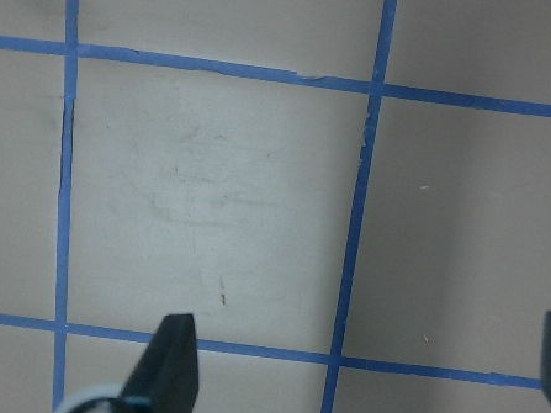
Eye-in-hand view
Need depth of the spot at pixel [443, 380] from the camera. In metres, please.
0.504 metres
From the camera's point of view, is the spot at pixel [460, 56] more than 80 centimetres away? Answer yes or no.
no
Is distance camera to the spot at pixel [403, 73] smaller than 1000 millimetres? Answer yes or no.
yes
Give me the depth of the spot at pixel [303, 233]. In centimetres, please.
48.0 centimetres
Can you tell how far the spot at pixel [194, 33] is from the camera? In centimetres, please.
44.7 centimetres
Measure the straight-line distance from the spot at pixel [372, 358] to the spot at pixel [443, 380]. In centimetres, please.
6.6 centimetres
